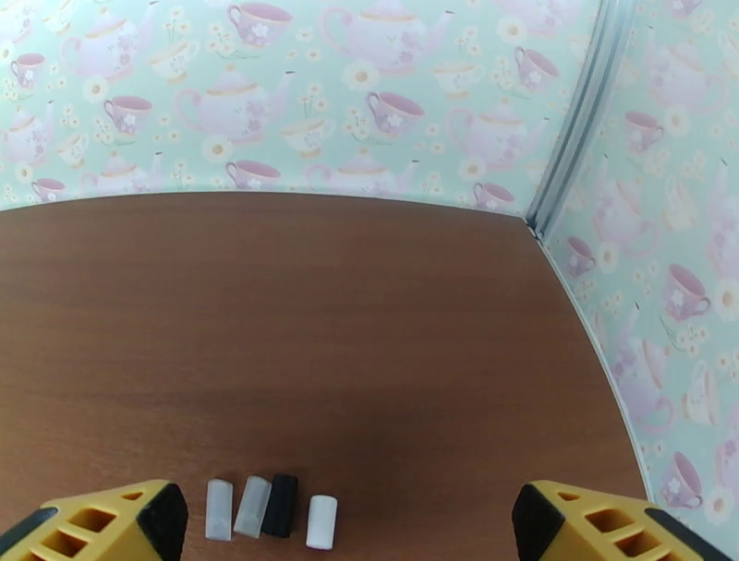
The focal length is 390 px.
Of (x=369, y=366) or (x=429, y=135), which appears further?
(x=429, y=135)

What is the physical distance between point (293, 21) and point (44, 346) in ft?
1.30

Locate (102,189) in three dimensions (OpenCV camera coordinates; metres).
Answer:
(-0.351, -0.165, 0.421)

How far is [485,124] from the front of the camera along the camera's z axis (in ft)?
1.40

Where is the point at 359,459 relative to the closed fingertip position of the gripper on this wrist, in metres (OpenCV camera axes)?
(-0.002, 0.047, 0.149)

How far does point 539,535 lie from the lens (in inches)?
2.93

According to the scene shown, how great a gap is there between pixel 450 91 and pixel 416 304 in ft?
0.86

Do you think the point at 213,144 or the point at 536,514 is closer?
the point at 536,514

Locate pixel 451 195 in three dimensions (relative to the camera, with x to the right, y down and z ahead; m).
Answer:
(0.124, -0.156, 0.503)

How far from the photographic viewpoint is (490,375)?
11.82 inches

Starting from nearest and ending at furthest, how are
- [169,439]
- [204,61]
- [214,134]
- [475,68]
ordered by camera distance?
[169,439] < [204,61] < [475,68] < [214,134]

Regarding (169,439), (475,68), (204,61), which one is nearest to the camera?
(169,439)

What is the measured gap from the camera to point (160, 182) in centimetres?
43.4

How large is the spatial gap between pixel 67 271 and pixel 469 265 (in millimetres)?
415

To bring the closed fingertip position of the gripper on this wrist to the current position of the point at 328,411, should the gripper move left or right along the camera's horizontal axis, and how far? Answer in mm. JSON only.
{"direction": "left", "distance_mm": 23}

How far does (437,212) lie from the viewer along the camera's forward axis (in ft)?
1.47

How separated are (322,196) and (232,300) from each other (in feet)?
0.60

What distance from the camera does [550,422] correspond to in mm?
276

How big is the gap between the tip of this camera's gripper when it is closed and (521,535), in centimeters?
4.3

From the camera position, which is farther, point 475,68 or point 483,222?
point 483,222

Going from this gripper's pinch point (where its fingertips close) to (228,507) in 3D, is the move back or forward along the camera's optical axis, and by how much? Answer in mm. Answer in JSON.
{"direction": "forward", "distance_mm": 105}

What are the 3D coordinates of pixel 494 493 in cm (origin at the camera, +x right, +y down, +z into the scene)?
(9.2, 12.4, 23.2)

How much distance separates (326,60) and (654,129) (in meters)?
0.38

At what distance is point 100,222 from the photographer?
35.8 centimetres

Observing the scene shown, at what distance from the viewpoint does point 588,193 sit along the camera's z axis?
0.43 metres

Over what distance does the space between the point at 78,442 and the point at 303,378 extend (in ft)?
0.58

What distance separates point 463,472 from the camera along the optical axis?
24.0cm
